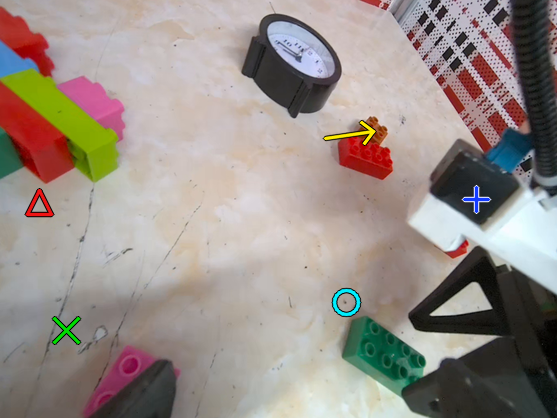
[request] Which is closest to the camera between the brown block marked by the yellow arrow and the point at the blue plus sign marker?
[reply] Of the two, the brown block marked by the yellow arrow and the point at the blue plus sign marker, the one nearest the camera is the point at the blue plus sign marker.
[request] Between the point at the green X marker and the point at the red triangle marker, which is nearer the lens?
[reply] For the point at the red triangle marker versus the point at the green X marker, closer to the camera is the point at the green X marker.
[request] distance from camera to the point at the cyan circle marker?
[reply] The point at the cyan circle marker has a depth from the camera of 9.3 in.
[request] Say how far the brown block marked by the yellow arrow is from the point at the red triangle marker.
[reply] distance from the brown block marked by the yellow arrow to the point at the red triangle marker is roughly 12.6 in
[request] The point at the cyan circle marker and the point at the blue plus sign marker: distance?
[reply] The 3D distance between the point at the cyan circle marker and the point at the blue plus sign marker comes to 5.7 in.
